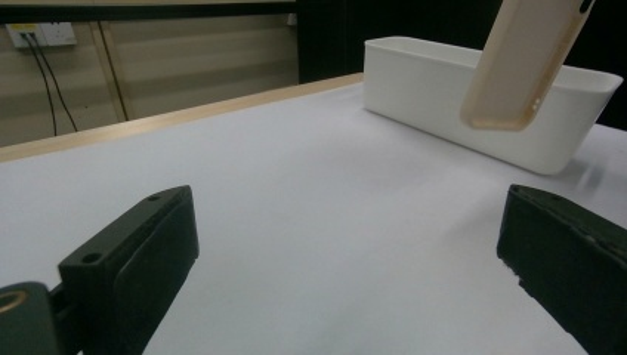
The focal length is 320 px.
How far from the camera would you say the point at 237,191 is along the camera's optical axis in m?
0.295

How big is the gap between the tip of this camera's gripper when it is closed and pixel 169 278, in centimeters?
6.0

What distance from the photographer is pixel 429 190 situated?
0.311 m

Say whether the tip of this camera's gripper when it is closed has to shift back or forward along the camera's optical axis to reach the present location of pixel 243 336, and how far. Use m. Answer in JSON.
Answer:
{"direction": "forward", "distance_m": 0.067}

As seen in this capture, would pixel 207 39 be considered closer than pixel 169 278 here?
No

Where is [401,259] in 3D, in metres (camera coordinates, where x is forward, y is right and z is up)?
(0.234, 0.064, -0.060)

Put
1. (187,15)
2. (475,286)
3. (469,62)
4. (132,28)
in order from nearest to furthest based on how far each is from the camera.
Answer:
(475,286)
(469,62)
(187,15)
(132,28)

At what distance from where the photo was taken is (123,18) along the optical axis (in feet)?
3.033

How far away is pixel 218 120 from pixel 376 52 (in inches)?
8.90

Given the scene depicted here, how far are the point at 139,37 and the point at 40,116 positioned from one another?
0.467 meters

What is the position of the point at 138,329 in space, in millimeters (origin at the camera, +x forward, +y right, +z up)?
(65, -36, -31)

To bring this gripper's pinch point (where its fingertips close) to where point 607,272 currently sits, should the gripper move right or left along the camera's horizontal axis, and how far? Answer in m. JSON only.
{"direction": "right", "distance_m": 0.047}

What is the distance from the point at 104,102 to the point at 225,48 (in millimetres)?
597

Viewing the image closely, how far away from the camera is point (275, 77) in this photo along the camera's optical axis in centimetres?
184.8

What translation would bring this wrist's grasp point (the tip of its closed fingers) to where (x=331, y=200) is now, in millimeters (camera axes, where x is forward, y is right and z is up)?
(178, 7, -13)

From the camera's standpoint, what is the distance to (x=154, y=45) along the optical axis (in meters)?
1.337

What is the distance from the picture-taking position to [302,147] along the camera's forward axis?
0.373 metres

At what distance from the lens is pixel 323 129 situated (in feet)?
1.366

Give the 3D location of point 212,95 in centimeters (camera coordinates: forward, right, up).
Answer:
(162.4, -51.5, 41.9)

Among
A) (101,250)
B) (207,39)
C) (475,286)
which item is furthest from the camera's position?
(207,39)

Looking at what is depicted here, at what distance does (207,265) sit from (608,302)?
0.210m

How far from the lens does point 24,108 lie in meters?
1.118

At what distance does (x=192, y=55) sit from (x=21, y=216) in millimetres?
1392

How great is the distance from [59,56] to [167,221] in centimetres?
143.5

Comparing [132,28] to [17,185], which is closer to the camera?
[17,185]

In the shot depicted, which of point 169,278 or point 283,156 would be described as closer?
point 169,278

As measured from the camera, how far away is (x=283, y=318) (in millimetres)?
191
